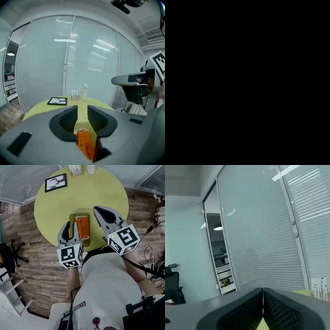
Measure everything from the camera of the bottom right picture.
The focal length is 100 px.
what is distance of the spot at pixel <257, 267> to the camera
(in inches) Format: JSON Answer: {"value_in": 39.5}
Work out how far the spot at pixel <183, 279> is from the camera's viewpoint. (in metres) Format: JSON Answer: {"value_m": 1.556}
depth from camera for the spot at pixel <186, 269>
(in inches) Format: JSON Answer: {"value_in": 63.2}
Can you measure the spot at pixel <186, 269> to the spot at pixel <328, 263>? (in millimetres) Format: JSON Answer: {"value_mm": 1831}
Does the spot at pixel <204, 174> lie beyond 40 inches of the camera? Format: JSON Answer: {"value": true}
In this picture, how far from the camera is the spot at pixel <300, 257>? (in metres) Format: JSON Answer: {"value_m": 0.662}
